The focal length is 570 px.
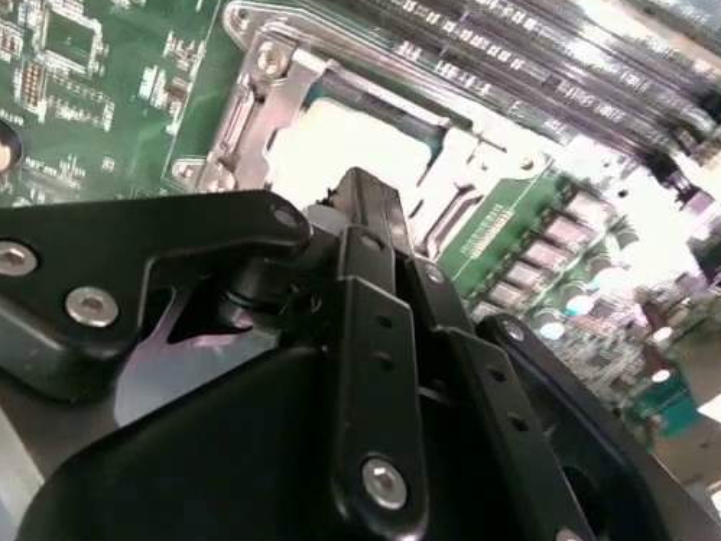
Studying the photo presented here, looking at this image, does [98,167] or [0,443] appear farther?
[98,167]

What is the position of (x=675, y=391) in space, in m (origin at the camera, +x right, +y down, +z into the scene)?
(0.120, 0.046, 0.229)

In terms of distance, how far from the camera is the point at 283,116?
166mm

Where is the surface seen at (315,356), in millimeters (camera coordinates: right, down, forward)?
(-7, 14, 92)

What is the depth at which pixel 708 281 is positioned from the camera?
188 mm

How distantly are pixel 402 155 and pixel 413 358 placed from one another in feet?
0.303

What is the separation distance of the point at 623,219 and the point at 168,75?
15.0 centimetres

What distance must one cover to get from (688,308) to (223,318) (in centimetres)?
17.1

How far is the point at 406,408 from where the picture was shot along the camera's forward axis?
79 millimetres

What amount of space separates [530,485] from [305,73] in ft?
0.400

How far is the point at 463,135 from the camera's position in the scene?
0.547 ft

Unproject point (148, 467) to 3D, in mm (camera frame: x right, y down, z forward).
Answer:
(-23, 21, 62)

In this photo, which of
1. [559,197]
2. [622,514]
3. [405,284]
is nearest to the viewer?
[622,514]

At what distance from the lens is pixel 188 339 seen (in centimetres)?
10.4

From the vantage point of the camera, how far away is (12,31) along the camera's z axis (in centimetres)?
16.2

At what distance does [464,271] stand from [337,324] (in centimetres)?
12.2

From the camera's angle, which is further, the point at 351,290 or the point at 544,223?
the point at 544,223

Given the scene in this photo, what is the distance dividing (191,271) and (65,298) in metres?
0.026

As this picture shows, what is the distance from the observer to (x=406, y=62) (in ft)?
0.518

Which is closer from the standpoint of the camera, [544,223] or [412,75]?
[412,75]

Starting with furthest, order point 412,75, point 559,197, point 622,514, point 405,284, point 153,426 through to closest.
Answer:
point 559,197
point 412,75
point 405,284
point 622,514
point 153,426

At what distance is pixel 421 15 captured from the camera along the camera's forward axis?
0.149 meters

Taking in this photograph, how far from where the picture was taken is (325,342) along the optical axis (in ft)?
0.309
